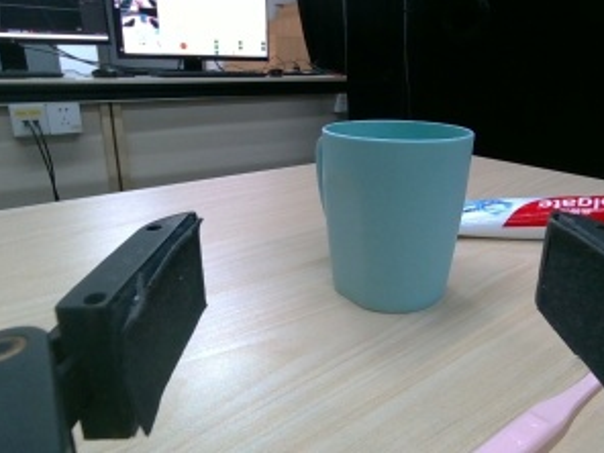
Operator: What's the biggest dimension of the teal cup (centimeters)? Roughly is fine. Tell me briefly.
Robot: The true length of the teal cup, not its pixel size, is 12 centimetres.
Operator: distance from camera to the teal cup (centimeters)? Roughly is fine. Tell me briefly.
Robot: From the viewpoint of this photo, the teal cup is 22 centimetres away.
Operator: narrower than 3 centimetres, the teal cup? Yes or no?
Robot: no
Operator: Depth estimate for the pink toothbrush, please. Measure in centimeters. Roughly is fine. Tell me briefly.
Robot: The range from the camera to the pink toothbrush is 17 centimetres.
